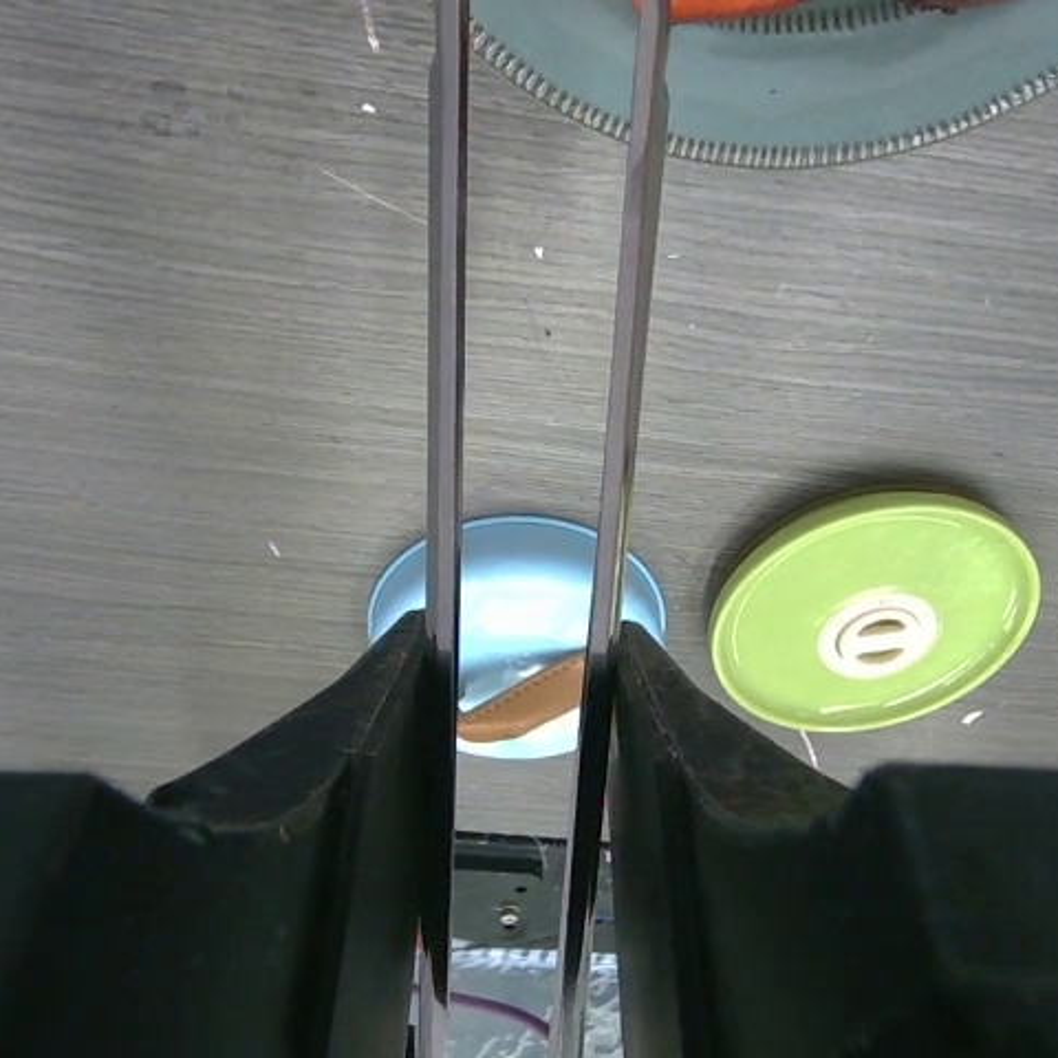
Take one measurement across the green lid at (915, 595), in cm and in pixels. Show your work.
True span ~ 11.2 cm
Endpoints: (714, 663), (1032, 557)
Span in the image = sqrt((1032 - 714)**2 + (663 - 557)**2) = 335 px
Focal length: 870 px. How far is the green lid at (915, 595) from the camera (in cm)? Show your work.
Distance = focal length * true span / span in the image = 870 * 11.2 / 335 = 29.1 cm
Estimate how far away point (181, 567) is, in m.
0.303
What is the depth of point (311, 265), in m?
0.235
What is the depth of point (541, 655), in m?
0.300
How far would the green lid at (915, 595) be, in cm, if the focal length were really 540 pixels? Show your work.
Distance = focal length * true span / span in the image = 540 * 11.2 / 335 = 18.1 cm
